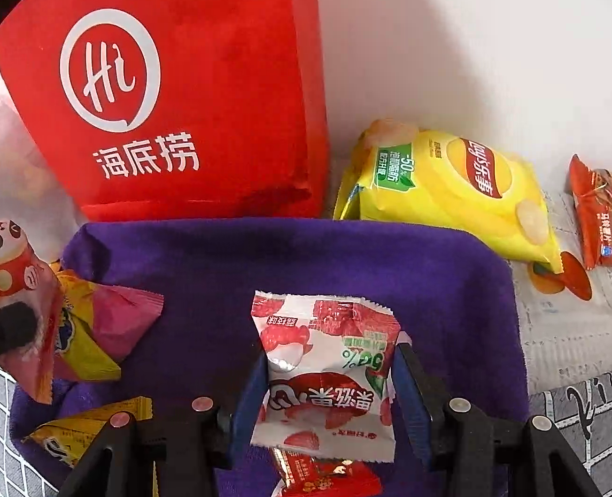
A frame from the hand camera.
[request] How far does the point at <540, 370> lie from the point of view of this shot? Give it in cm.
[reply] 13.3 cm
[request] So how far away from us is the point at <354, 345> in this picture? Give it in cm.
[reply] 10.3 cm
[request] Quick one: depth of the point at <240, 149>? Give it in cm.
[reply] 14.9 cm
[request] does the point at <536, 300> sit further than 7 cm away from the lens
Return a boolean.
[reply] True
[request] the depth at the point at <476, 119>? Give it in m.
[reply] 0.222 m
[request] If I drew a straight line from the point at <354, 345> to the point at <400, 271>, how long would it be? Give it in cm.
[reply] 8.7 cm
